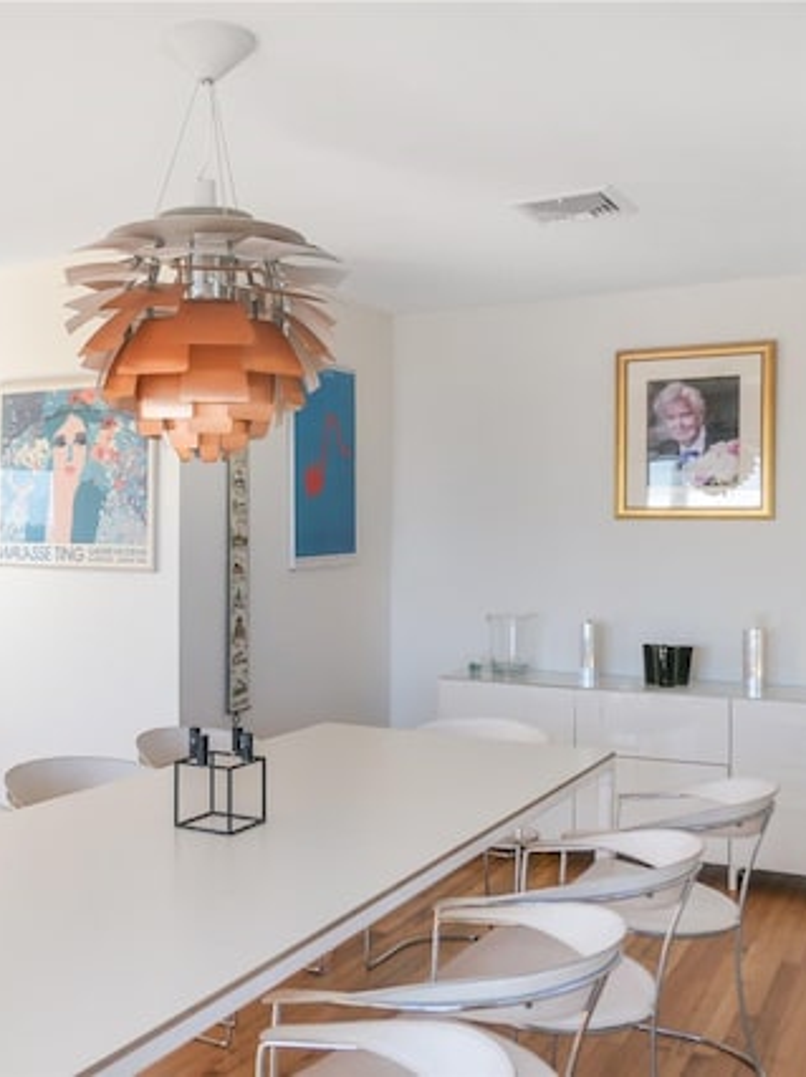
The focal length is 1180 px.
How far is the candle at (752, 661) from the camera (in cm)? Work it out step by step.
Edges: (754, 624), (754, 698)
Actual size ≈ 30.0 cm
Size in pixels = 698 - 624 = 74 px
Distance = focal length · actual size / size in pixels = 1180 · 30.0 / 74 = 478.4 cm
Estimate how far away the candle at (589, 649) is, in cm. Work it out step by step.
Edges: (590, 618), (589, 688)
Actual size ≈ 30.8 cm
Size in pixels = √((590 - 589)² + (688 - 618)²) = 70 px
Distance = focal length · actual size / size in pixels = 1180 · 30.8 / 70 = 519.2 cm
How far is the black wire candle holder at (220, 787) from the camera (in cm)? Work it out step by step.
Edges: (219, 728), (219, 836)
Actual size ≈ 24.2 cm
Size in pixels = 836 - 728 = 108 px
Distance = focal length · actual size / size in pixels = 1180 · 24.2 / 108 = 264.4 cm
